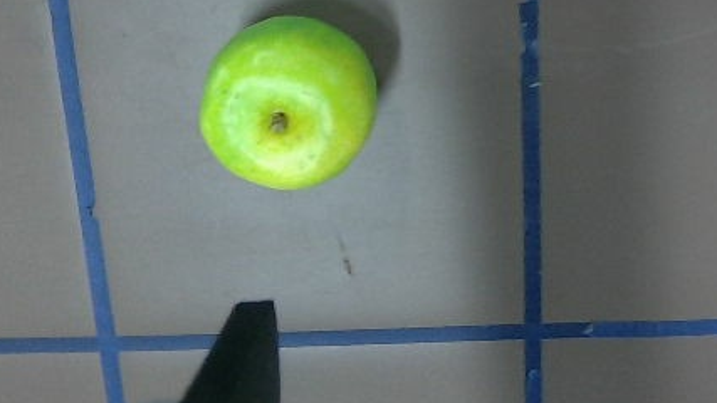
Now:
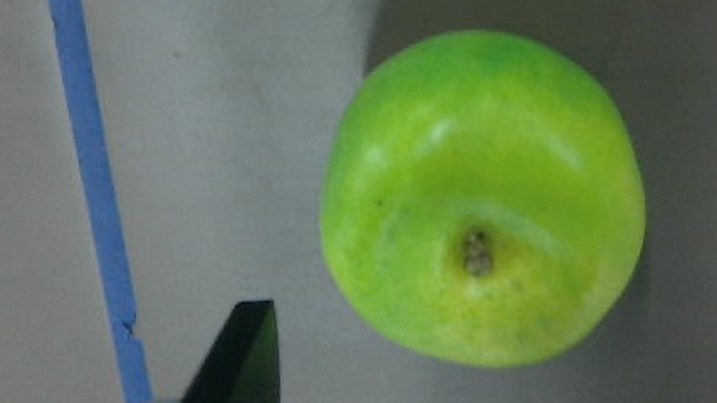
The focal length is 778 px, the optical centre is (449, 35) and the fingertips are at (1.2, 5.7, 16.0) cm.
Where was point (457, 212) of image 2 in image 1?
[266, 97]
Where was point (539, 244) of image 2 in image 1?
[310, 114]
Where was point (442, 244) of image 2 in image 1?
[258, 116]
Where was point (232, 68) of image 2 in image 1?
[157, 43]
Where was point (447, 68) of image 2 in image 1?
[265, 28]
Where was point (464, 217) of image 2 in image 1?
[269, 100]
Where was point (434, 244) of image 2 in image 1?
[254, 116]
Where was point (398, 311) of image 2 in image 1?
[236, 151]
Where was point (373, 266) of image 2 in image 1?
[222, 126]
